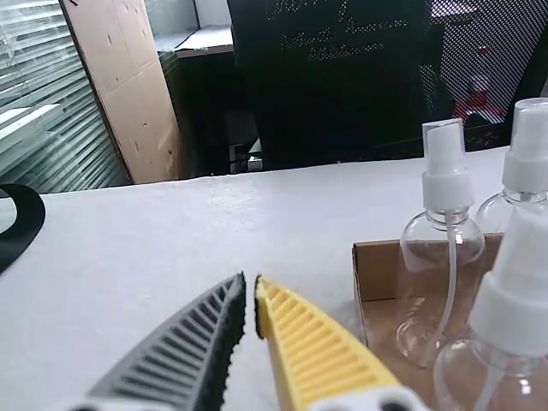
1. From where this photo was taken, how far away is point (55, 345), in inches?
~12.1 inches.
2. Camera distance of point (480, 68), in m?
~0.610 meters.
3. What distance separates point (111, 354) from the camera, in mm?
~294 millimeters.
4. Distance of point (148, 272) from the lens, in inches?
~14.6 inches.
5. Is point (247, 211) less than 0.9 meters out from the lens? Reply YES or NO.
YES.
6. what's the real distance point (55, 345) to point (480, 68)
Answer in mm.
~668 millimeters.
